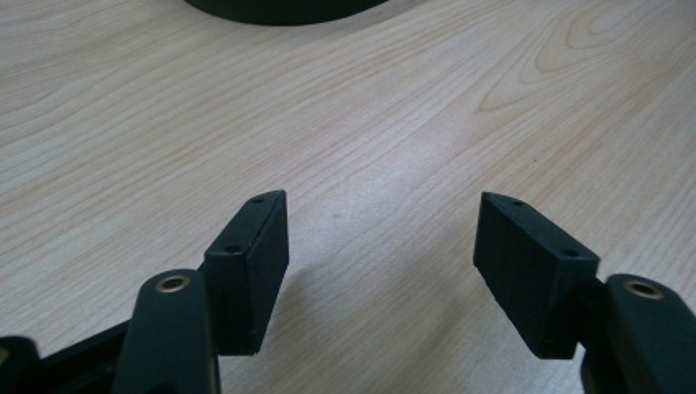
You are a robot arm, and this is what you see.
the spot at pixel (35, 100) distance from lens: 15.4cm.
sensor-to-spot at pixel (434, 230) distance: 12.5cm.
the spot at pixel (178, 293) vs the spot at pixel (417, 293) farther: The spot at pixel (417, 293).
